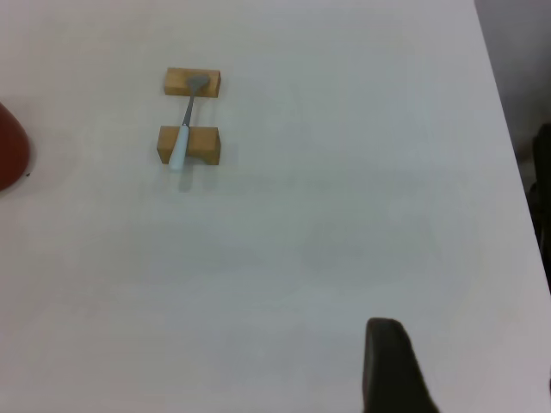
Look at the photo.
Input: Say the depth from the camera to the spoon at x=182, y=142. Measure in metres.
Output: 0.530
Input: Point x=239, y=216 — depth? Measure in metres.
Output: 0.526
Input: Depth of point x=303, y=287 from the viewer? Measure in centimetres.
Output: 48.9
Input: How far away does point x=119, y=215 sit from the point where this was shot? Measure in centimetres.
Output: 52.7
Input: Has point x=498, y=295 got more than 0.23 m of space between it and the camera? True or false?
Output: true
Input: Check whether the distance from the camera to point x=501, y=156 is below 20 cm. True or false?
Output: false
